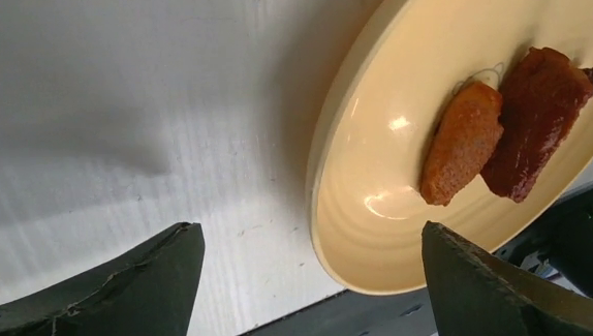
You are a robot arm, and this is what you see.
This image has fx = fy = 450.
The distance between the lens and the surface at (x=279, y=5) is 13.5 centimetres.
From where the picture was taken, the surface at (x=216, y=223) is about 18.0 centimetres away.
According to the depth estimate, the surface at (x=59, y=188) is 13.9 centimetres from the camera.
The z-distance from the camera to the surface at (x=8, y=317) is 7.2 centimetres.
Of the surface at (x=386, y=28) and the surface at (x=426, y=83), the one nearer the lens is the surface at (x=386, y=28).
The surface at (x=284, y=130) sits 16.7 centimetres from the camera.
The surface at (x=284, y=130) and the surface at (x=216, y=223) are 4.7 centimetres apart.
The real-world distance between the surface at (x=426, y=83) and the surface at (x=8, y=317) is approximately 16.0 centimetres.
